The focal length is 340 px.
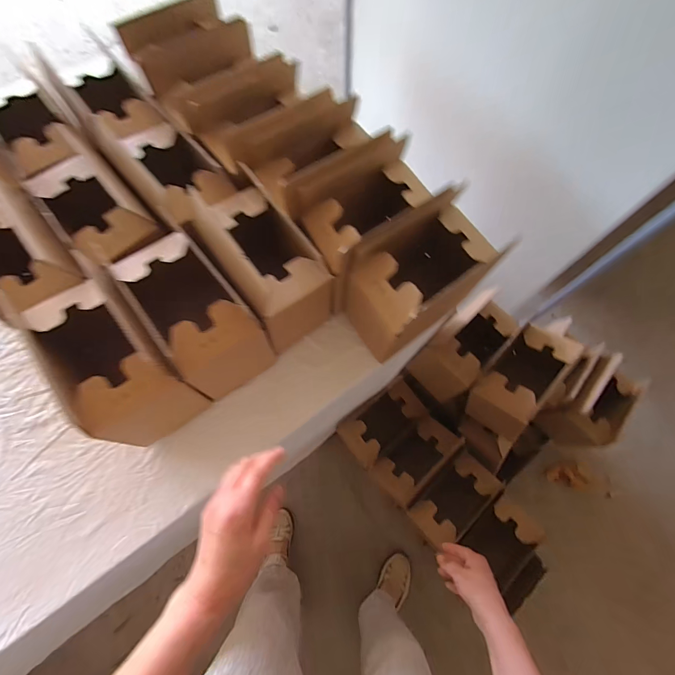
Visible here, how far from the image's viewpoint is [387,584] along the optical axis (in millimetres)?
1090

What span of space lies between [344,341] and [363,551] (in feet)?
2.954

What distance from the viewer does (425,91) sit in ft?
3.054

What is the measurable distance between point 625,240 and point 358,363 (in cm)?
53.6

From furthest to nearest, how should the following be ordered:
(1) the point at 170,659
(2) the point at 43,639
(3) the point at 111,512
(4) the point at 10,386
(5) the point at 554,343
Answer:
1. (2) the point at 43,639
2. (5) the point at 554,343
3. (4) the point at 10,386
4. (3) the point at 111,512
5. (1) the point at 170,659

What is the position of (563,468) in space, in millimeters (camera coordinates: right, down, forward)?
(794, 462, 1197)

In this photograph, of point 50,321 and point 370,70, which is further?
point 370,70

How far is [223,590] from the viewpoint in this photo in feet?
1.040

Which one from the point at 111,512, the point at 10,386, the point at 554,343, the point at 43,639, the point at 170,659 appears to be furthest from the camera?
the point at 43,639

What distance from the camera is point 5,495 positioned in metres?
0.571

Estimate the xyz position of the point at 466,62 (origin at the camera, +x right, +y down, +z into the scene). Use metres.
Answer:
(0.313, -0.668, 0.827)

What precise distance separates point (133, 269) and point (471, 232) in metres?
0.531

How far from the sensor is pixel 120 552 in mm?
544

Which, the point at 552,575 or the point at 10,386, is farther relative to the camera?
the point at 552,575

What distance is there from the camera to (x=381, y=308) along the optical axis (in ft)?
1.712

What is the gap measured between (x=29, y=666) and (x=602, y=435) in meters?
1.616

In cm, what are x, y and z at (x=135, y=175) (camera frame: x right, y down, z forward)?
(-32.8, -26.2, 55.2)

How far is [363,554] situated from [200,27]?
1.538 m

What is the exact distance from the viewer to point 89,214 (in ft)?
2.004

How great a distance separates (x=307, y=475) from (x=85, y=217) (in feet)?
3.179

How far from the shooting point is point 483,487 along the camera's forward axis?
0.859 meters

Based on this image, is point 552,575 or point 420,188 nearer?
point 420,188

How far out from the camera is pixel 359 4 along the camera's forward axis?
0.894m
